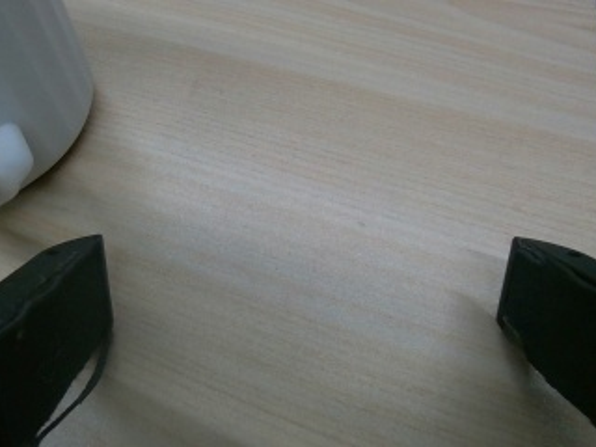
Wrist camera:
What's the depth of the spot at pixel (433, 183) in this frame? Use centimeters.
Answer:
About 12.3 cm from the camera.
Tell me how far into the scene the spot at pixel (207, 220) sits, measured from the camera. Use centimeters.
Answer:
It's 11.2 cm away.
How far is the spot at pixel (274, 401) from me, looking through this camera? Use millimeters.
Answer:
The camera is 90 mm from the spot at pixel (274, 401).
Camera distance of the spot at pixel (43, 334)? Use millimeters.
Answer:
Around 59 mm.
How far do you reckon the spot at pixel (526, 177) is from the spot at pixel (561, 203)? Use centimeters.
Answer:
Roughly 1.2 cm.
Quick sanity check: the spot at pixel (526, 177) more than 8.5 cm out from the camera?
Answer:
Yep.
